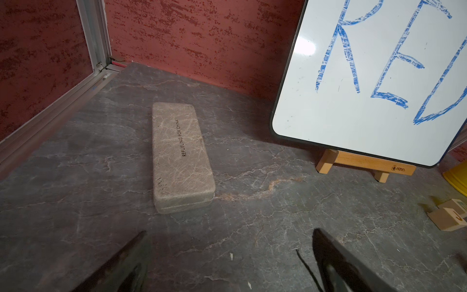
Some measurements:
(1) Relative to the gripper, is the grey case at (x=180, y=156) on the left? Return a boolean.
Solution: true
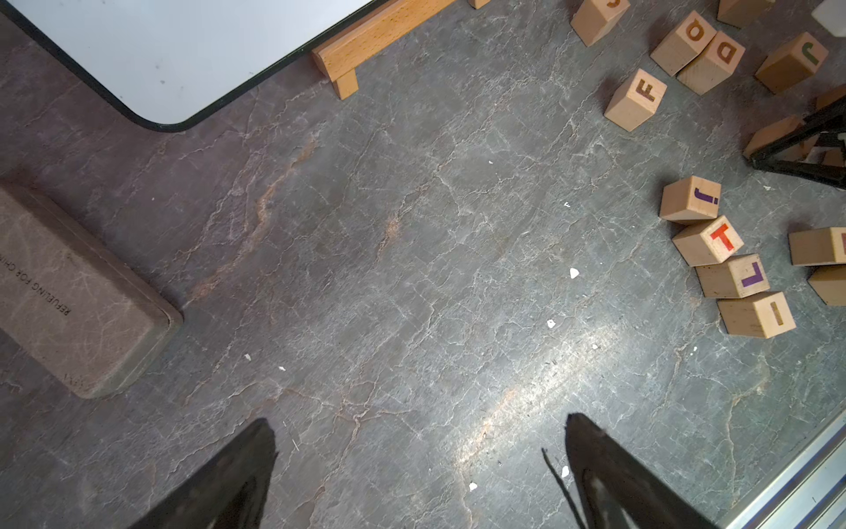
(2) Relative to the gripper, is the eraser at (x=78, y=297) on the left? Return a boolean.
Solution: true
